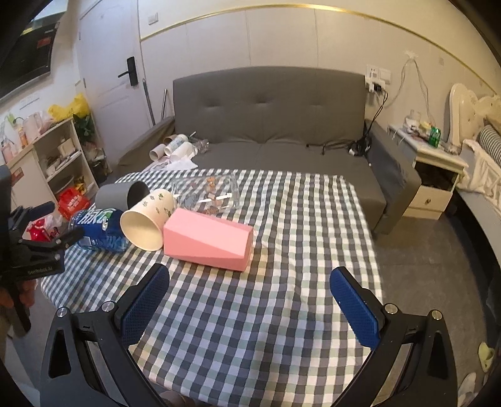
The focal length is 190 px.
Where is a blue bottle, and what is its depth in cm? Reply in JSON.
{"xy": [103, 234], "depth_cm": 21.1}
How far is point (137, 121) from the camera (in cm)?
128.9
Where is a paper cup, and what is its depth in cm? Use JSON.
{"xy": [141, 224], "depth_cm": 24.1}
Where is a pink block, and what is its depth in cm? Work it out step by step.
Pixel: (193, 236)
Opposite edges: (201, 263), (213, 216)
Size in the image = sqrt((213 - 201)^2 + (263 - 216)^2) = 49 px
True size ≈ 5.5 cm
Distance = focal length * true size / size in the image = 190 * 5.5 / 49 = 21.3 cm
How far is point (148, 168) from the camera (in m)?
0.928
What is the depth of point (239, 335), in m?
0.163
